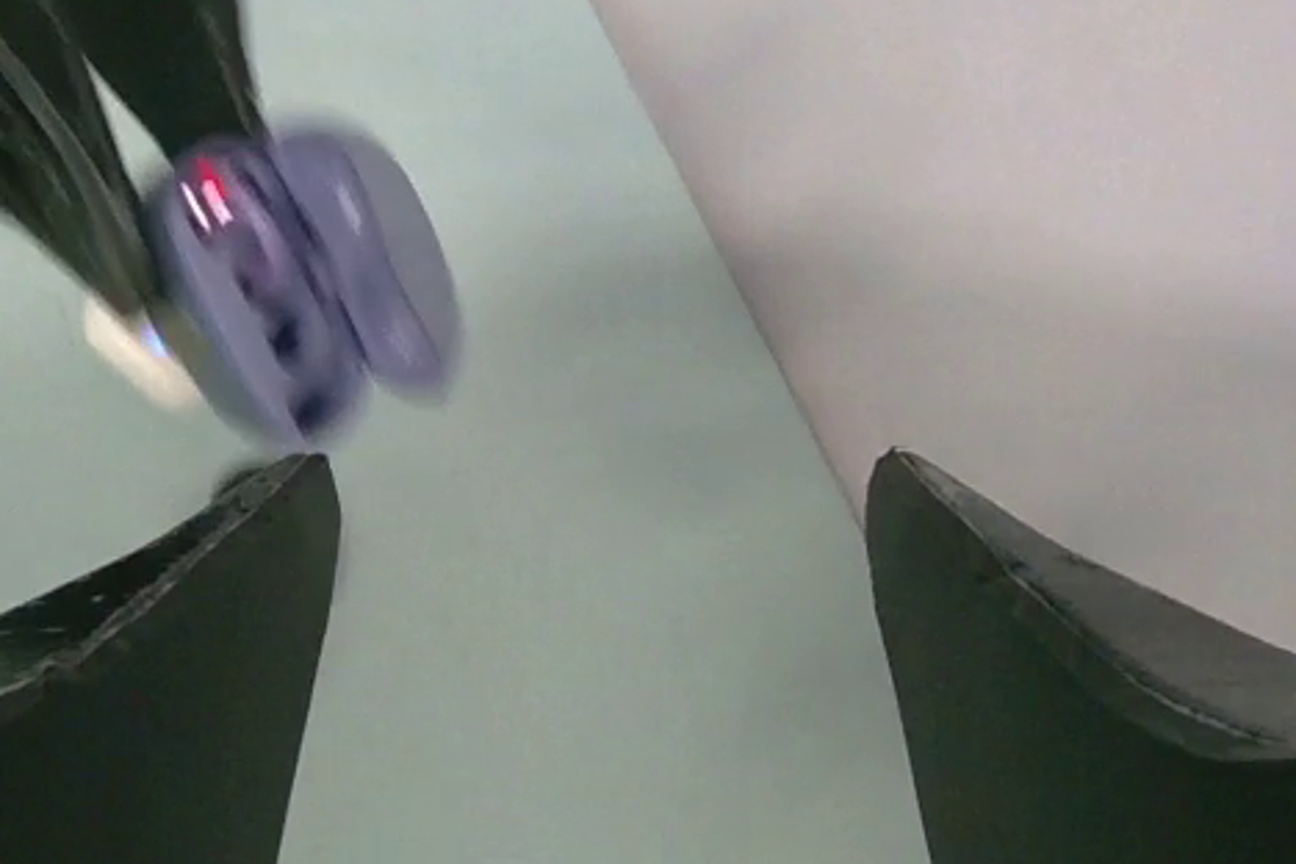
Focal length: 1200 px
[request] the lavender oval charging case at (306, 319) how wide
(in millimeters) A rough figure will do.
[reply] 56 mm
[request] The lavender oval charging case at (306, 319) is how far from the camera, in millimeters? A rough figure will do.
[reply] 233 mm
